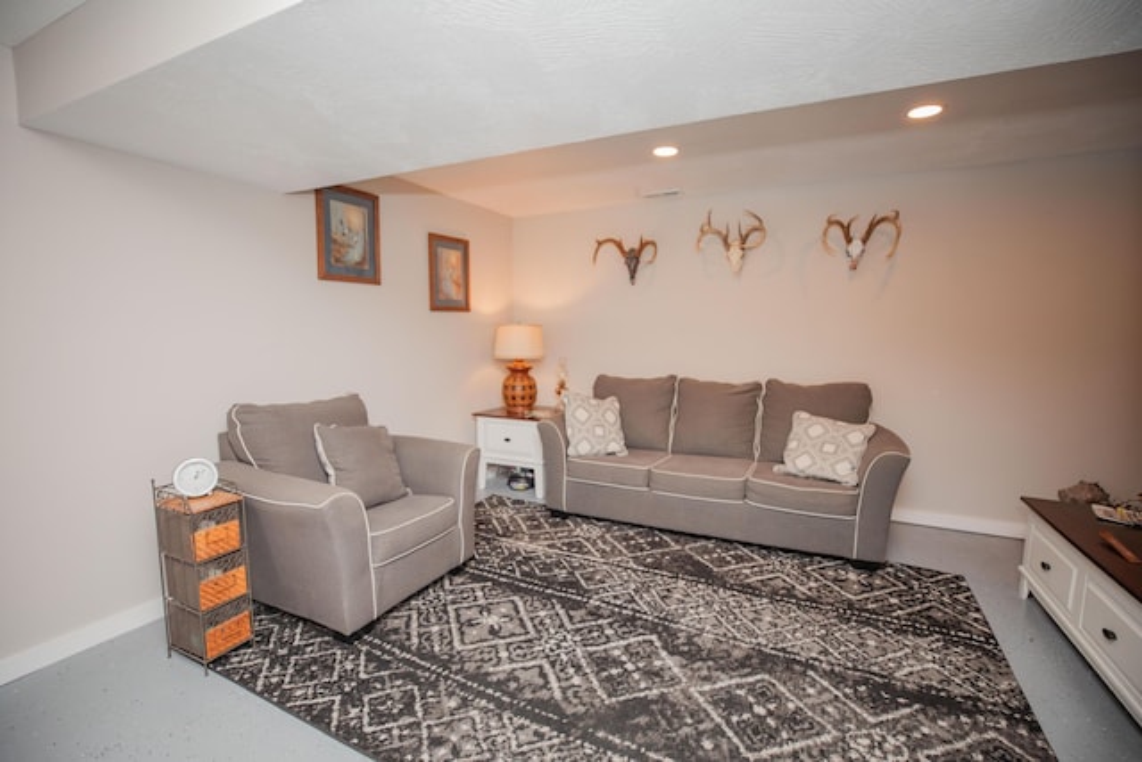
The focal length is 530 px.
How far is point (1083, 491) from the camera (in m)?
2.92
